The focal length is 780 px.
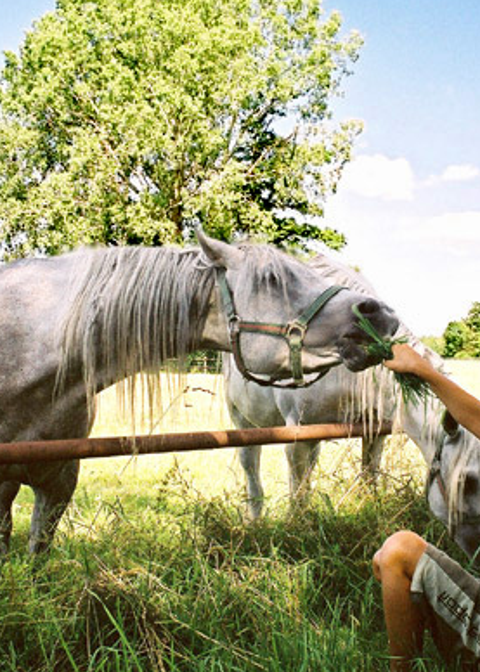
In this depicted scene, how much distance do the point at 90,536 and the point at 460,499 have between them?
1.55 metres

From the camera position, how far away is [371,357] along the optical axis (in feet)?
10.3

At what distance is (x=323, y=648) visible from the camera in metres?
2.43

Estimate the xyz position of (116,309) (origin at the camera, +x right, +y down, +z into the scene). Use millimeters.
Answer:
(-516, -114, 3262)

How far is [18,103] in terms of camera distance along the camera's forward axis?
81.1 feet

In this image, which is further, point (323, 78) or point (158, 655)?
point (323, 78)

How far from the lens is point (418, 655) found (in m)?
2.51

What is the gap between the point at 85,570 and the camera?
107 inches

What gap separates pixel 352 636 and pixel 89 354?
1.51 m

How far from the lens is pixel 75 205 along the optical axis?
23039 millimetres

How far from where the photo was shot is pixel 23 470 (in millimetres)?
3358

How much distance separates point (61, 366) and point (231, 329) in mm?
728

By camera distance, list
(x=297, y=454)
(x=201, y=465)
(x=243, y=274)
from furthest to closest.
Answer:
(x=201, y=465) → (x=297, y=454) → (x=243, y=274)

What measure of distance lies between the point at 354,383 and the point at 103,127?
67.2 feet

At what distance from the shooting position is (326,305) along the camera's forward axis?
3200 mm

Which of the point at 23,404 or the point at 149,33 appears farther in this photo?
the point at 149,33

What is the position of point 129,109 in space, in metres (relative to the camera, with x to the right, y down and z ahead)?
(-3.22, -6.58, 22.37)

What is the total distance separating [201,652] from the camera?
8.24ft

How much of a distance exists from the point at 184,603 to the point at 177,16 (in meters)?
23.9

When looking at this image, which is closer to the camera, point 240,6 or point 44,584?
point 44,584

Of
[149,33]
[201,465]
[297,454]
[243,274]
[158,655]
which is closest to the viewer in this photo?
[158,655]

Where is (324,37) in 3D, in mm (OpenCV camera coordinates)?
(3074, -10830, 27695)

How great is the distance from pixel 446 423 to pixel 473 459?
0.66 ft
